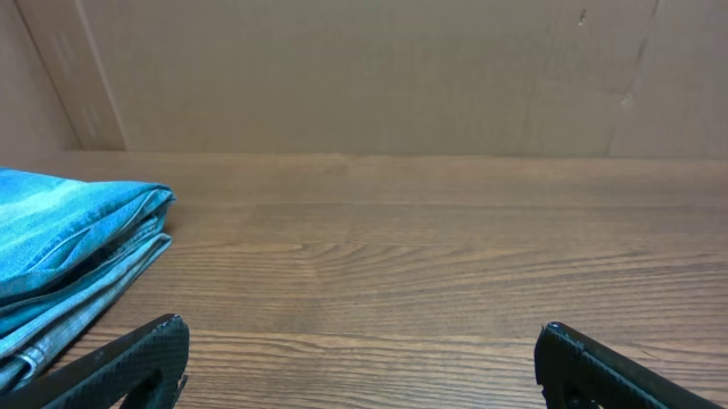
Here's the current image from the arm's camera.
Distance from the claw tips to the jeans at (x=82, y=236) is estimated at 30 centimetres.
